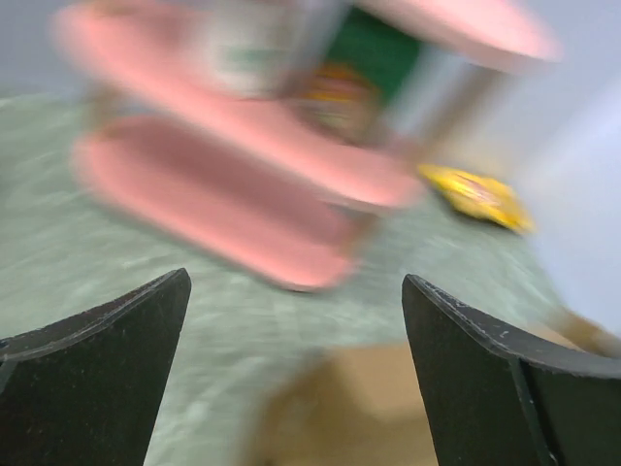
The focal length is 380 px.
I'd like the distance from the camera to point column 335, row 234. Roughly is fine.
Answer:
Around 56 centimetres.
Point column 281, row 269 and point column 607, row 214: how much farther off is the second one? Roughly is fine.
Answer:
Around 25 centimetres.
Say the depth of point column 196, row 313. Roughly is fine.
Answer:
Around 43 centimetres.
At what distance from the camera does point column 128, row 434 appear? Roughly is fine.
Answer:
Around 10 centimetres.
